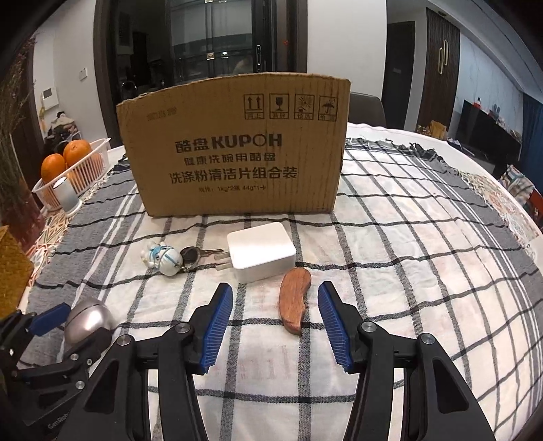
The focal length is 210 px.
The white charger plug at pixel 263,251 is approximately 0.048 m in width.
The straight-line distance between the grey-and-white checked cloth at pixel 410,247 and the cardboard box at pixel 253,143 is 0.201 m.
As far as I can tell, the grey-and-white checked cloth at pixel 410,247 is 0.203 m from the camera.
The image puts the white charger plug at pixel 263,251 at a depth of 0.175 m.
